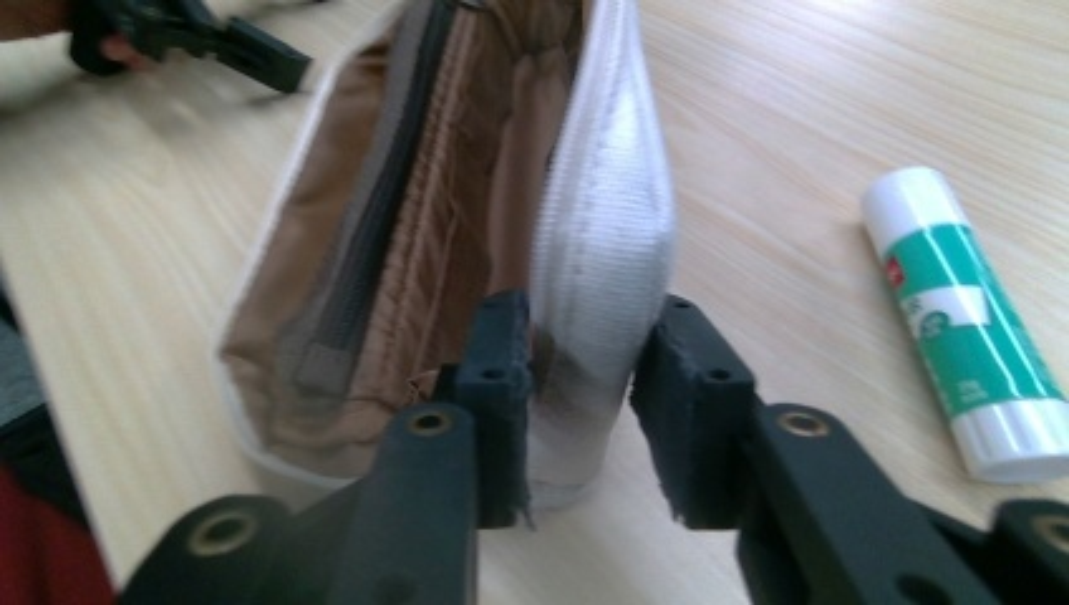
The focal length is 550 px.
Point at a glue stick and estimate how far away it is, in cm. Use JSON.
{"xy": [999, 397], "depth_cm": 14.2}
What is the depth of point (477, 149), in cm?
22.1
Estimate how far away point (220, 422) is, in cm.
18.3
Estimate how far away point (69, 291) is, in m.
0.22
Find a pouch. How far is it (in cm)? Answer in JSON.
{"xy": [477, 185], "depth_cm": 21.7}
